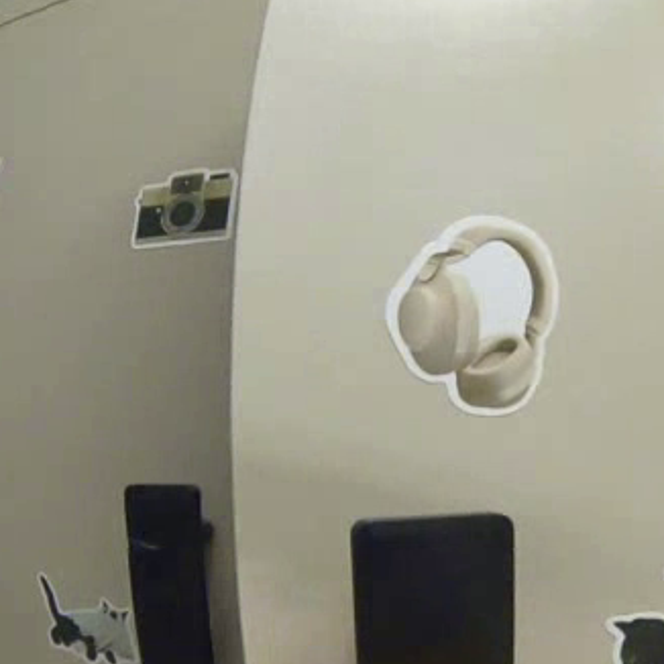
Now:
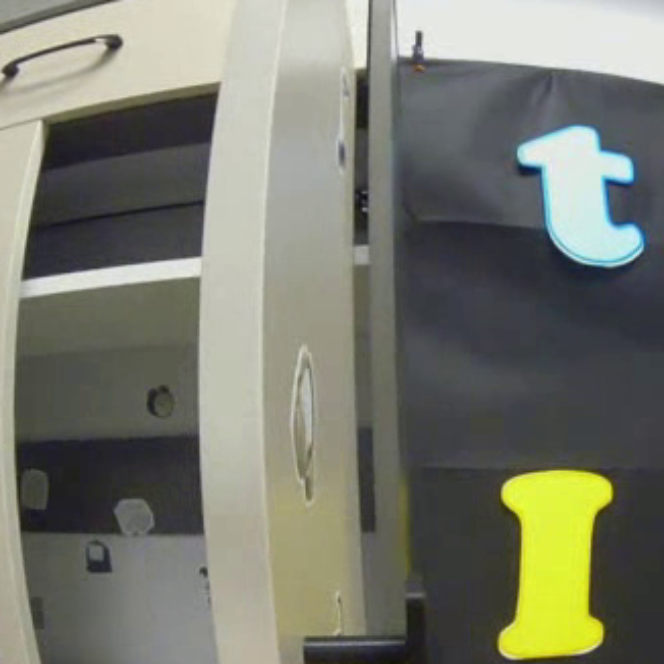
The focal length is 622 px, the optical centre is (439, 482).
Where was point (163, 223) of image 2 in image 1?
hidden
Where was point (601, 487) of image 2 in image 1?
out of view
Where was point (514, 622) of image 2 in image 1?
out of view
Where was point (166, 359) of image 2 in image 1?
hidden
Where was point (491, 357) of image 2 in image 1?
out of view
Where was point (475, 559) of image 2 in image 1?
out of view
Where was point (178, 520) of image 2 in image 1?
hidden
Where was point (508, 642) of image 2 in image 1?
out of view
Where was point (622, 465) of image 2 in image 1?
out of view
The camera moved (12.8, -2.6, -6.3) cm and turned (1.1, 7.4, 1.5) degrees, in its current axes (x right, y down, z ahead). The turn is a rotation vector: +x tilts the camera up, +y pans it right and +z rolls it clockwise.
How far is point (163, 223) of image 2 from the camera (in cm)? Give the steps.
In image 1: hidden, so can't triangulate
Depth by eye ≈ 53.3 cm
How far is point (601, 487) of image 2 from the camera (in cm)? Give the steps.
In image 1: out of view, so can't triangulate
Depth by eye ≈ 69.0 cm
